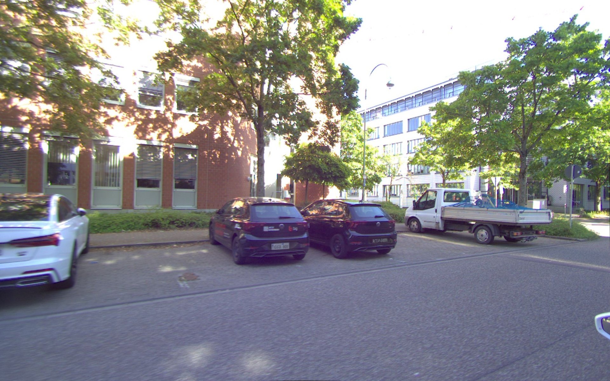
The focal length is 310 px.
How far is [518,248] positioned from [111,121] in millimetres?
17412

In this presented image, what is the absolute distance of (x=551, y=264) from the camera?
23.7 feet

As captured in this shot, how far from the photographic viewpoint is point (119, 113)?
15081 mm

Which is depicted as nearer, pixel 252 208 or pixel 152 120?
pixel 252 208

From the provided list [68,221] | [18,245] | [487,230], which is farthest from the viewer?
[487,230]

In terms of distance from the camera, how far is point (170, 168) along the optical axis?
16.3 meters

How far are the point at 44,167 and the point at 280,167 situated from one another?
11568 mm

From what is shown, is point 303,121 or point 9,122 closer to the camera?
point 303,121

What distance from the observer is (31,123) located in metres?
13.4

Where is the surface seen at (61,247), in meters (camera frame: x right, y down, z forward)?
(-3.70, 0.80, 4.70)

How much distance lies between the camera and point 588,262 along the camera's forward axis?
7600mm

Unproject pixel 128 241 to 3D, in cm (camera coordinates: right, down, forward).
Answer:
(-484, 128, 849)

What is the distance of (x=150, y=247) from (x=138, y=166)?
28.8 feet

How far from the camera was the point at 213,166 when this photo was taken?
17379 millimetres

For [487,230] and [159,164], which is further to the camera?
[159,164]

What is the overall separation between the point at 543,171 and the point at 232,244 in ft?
113

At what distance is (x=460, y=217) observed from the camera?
38.3 feet

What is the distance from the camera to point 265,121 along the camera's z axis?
10.6 m

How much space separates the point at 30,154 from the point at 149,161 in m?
4.56

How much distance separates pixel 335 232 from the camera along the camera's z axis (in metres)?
7.95

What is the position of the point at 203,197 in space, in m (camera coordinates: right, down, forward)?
(-5.71, 0.27, 17.14)

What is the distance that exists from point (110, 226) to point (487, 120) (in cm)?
1569

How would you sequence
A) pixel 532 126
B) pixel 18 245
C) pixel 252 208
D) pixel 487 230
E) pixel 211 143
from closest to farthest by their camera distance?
pixel 18 245
pixel 252 208
pixel 487 230
pixel 211 143
pixel 532 126
